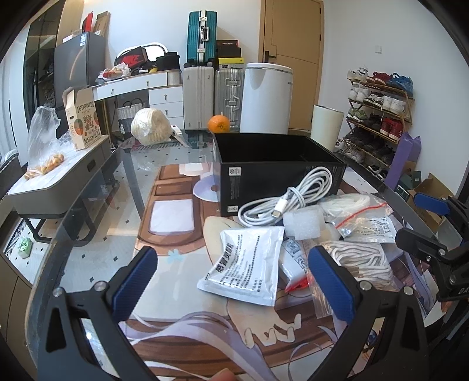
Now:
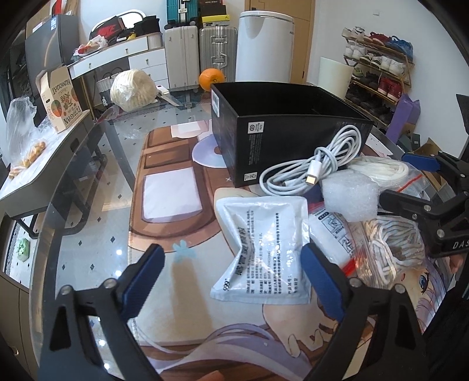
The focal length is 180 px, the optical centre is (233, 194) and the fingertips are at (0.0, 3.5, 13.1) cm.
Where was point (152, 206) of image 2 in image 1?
[157, 223]
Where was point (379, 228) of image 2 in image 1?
[333, 250]
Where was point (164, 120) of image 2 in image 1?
[176, 156]
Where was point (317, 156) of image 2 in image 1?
[285, 194]
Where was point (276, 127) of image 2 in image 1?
[253, 171]
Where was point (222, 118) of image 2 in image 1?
[217, 163]
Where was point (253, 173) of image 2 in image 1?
[234, 206]
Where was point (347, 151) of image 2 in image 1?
[317, 190]
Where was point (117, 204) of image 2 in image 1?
[123, 228]
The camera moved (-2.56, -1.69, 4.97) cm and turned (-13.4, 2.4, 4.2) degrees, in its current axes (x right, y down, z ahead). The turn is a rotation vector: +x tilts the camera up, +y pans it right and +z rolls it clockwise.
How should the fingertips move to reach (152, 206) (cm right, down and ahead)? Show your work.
Match in image 1: (157, 223)
Lens distortion: too large to triangulate
Depth ≈ 16.0 cm
Right of the camera ≈ -7.7 cm
Down from the camera ≈ 1.1 cm
Offset = (right, down, depth) − fingertips = (-7.7, 1.1, 16.0) − (0.0, 3.5, 13.1) = (-7.7, -2.4, 2.9) cm
Between the fingers? no
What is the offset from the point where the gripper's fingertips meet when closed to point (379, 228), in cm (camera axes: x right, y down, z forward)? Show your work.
Match in image 1: (333, 250)
Lens distortion: too large to triangulate
Depth ≈ 11.1 cm
Right of the camera ≈ 12.1 cm
Down from the camera ≈ 2.8 cm
Offset = (right, down, depth) − fingertips = (12.1, 2.8, 11.1) − (0.0, 3.5, 13.1) = (12.1, -0.7, -2.0) cm
Between the fingers? no
